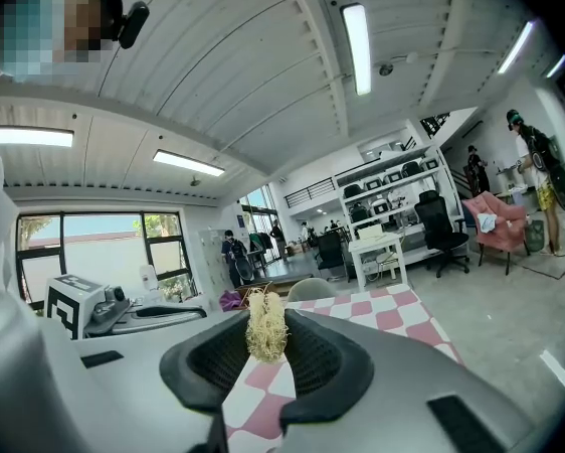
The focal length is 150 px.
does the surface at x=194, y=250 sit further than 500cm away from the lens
No.
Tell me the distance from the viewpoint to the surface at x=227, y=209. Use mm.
4731mm.
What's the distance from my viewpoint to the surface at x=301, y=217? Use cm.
567.7cm.
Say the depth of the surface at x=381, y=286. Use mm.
1989mm.
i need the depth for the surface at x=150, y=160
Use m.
1.849m.
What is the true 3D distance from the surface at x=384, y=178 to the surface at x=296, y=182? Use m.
3.574m.
